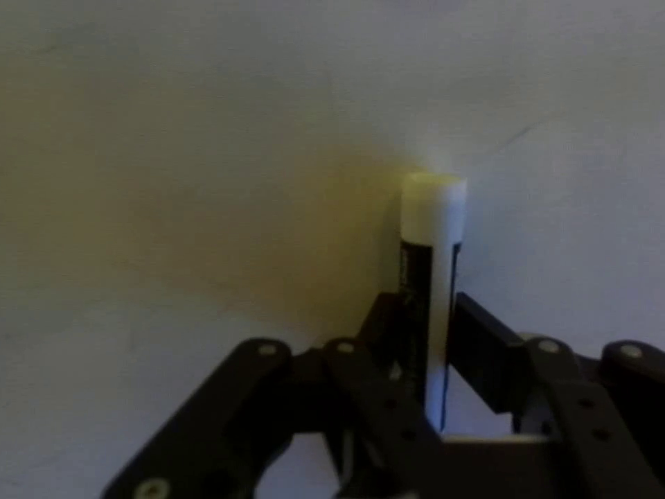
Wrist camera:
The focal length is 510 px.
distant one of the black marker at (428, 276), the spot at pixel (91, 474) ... The spot at pixel (91, 474).
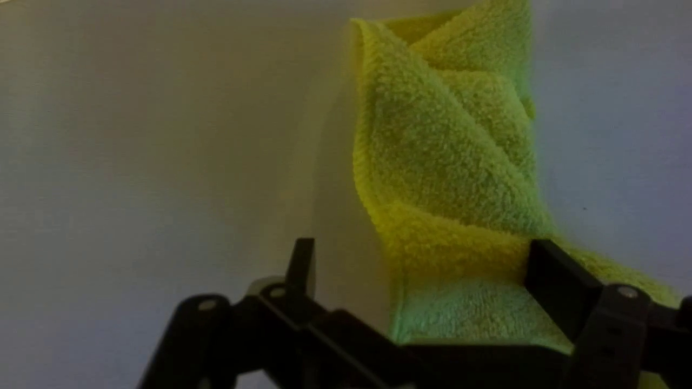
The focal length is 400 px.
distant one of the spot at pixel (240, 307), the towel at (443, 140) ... The towel at (443, 140).
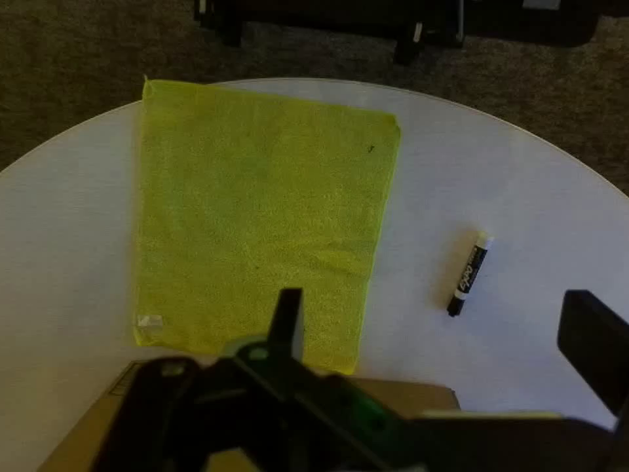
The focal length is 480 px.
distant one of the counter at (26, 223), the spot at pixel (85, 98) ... The spot at pixel (85, 98).
